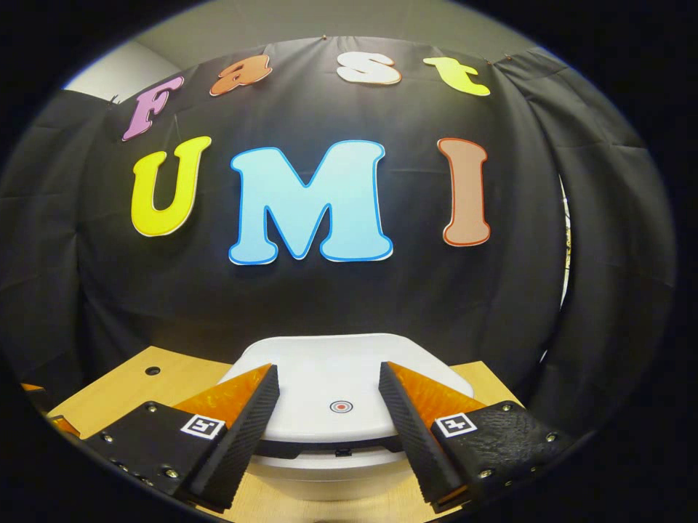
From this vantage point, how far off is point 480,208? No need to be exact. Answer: Roughly 482 mm.
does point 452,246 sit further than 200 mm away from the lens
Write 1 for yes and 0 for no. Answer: 1
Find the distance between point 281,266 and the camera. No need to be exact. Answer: Roughly 458 mm.
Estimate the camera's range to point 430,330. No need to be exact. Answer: Roughly 541 mm.
